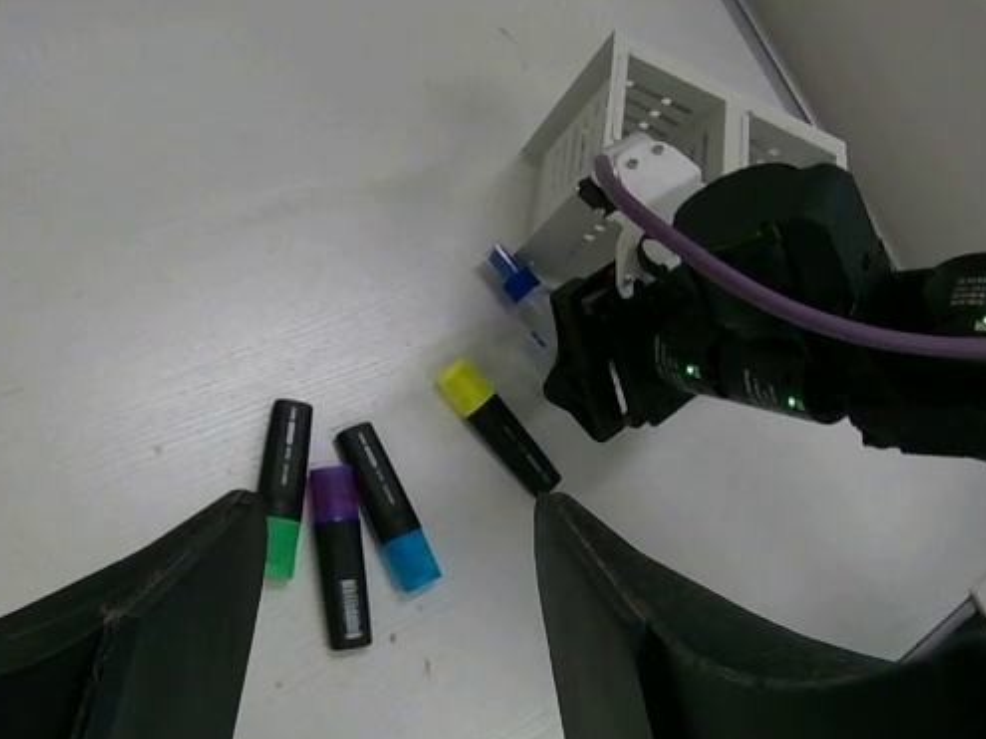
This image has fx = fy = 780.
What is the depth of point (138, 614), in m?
0.09
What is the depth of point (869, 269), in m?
0.32
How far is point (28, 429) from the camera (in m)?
0.42
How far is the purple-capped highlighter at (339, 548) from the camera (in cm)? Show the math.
True span ≈ 10.3 cm
Edge pixels: (330, 466), (352, 648)
Span in pixels = sqrt((352 - 330)^2 + (648 - 466)^2) = 183 px
Depth = focal length * true span / span in pixels = 780 * 10.3 / 183 = 43.9 cm
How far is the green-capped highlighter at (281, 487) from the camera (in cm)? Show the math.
True span ≈ 10.2 cm
Edge pixels: (273, 578), (290, 402)
Span in pixels = sqrt((290 - 273)^2 + (578 - 402)^2) = 177 px
Depth = focal length * true span / span in pixels = 780 * 10.2 / 177 = 44.9 cm
